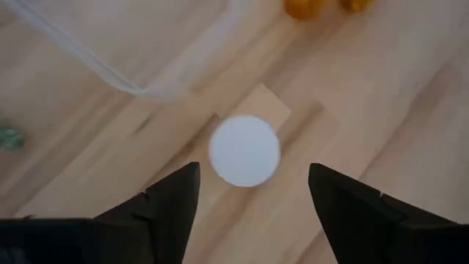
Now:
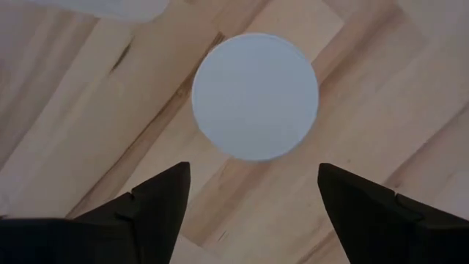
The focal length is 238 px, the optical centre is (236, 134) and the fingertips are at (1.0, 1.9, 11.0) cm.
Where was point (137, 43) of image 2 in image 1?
[156, 116]
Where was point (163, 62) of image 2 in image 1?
[174, 128]
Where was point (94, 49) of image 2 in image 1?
[125, 117]
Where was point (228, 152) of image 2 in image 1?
[229, 180]
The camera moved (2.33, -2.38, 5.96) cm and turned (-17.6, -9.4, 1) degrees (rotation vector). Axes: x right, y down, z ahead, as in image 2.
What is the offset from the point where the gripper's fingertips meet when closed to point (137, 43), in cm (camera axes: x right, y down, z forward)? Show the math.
Match in image 1: (156, 116)
Lens distortion: small
Corrected for the turn = (156, 116) rotated by (17.6, 9.4, -1) degrees = (193, 42)
Parallax in x = 193 - 137 = 56 px
Pixels from centre = 193 - 236 = -43 px
Depth = (focal length × move right - pixels from centre × move ahead) / parallax = (238 × 2.33 - (-43) × 5.96) / 56 = (554.54 - (-256.28)) / 56 = 810.82 / 56 = 14.5 cm
Right of the camera = (x - centre x) × depth / focal length = (137 - 236) × 14.5 / 238 = -6.0 cm
Down from the camera = (y - centre y) × depth / focal length = (43 - 134) × 14.5 / 238 = -5.5 cm
From the fingertips = (right, down, depth) - fingertips = (-6.0, -5.5, 14.5) - (1.0, 1.9, 11.0) = (-7.0, -7.4, 3.5) cm
Between the fingers? no
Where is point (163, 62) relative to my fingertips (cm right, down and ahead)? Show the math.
Match in image 1: (174, 128)
Lens distortion: small
Corrected for the turn = (174, 128) rotated by (17.6, 9.4, -1) degrees = (212, 54)
Parallax in x = 212 - 163 = 49 px
Pixels from centre = 212 - 236 = -24 px
Depth = (focal length × move right - pixels from centre × move ahead) / parallax = (238 × 2.33 - (-24) × 5.96) / 49 = (554.54 - (-143.04)) / 49 = 697.58 / 49 = 14.2 cm
Right of the camera = (x - centre x) × depth / focal length = (163 - 236) × 14.2 / 238 = -4.4 cm
Down from the camera = (y - centre y) × depth / focal length = (62 - 134) × 14.2 / 238 = -4.3 cm
From the fingertips = (right, down, depth) - fingertips = (-4.4, -4.3, 14.2) - (1.0, 1.9, 11.0) = (-5.4, -6.2, 3.2) cm
Between the fingers? no
